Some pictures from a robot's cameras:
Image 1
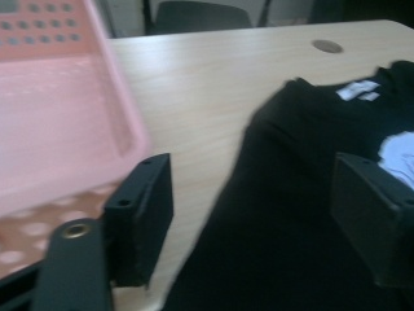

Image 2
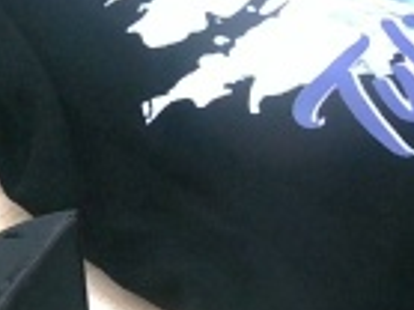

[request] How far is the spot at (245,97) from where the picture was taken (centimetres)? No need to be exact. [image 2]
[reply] 19 cm.
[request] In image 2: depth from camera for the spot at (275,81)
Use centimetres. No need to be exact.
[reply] It's roughly 19 cm from the lens.
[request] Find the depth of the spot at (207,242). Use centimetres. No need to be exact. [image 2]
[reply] The camera is 15 cm from the spot at (207,242).
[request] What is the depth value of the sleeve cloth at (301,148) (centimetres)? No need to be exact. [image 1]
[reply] Estimated at 24 cm.
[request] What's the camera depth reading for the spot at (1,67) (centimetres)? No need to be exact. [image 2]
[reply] It's about 17 cm away.
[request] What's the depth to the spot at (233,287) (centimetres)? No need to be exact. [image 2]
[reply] The depth is 14 cm.
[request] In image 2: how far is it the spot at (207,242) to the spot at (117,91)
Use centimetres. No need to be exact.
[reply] That's roughly 6 cm.
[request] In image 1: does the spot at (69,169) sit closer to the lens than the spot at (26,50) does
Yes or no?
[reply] yes
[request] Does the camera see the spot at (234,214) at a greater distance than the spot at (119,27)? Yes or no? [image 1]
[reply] no
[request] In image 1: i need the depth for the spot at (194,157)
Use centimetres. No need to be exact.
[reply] Roughly 23 cm.
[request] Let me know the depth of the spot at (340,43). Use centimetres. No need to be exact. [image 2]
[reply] It's 20 cm away.
